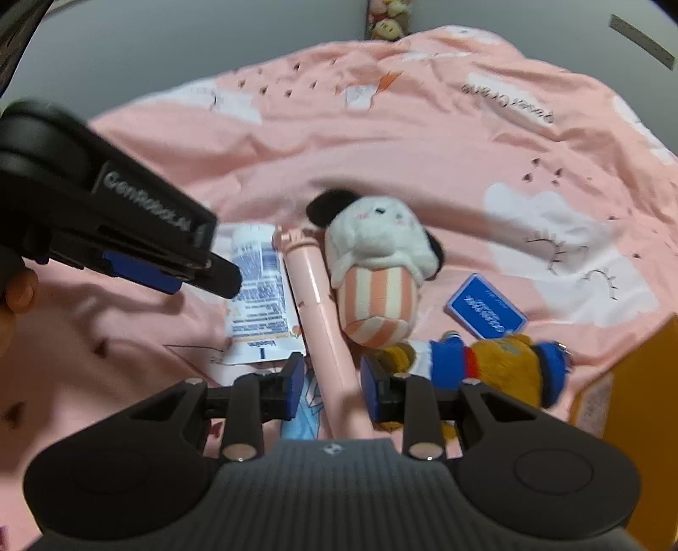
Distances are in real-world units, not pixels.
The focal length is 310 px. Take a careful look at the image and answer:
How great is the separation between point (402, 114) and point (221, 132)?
9.92 inches

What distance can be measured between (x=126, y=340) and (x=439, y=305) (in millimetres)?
229

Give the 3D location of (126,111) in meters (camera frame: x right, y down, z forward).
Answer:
(-0.234, -0.197, 0.262)

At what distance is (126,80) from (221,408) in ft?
4.610

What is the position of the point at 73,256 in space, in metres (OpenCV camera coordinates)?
(-0.130, -0.015, 0.119)

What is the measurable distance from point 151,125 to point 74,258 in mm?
224

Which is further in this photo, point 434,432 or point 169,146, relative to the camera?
point 169,146

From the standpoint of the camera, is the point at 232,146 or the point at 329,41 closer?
the point at 232,146

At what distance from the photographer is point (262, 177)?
0.941 feet

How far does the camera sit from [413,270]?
0.710 feet

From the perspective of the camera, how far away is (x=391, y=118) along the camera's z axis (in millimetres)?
392

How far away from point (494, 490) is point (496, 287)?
23.6 cm

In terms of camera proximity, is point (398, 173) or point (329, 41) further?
point (329, 41)

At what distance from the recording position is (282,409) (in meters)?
0.097

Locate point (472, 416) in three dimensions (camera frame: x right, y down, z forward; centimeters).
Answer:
(3.6, 3.4, 7.2)

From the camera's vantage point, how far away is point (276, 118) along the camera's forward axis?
0.392m

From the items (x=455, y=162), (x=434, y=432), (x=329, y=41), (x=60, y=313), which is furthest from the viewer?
(x=329, y=41)

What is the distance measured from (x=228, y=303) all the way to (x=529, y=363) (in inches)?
8.62

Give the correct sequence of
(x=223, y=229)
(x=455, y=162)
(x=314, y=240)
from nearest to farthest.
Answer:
(x=314, y=240), (x=223, y=229), (x=455, y=162)

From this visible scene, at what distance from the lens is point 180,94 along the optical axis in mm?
348

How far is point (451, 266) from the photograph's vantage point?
0.273 meters

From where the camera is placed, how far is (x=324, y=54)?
0.468 m

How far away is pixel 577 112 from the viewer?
386mm
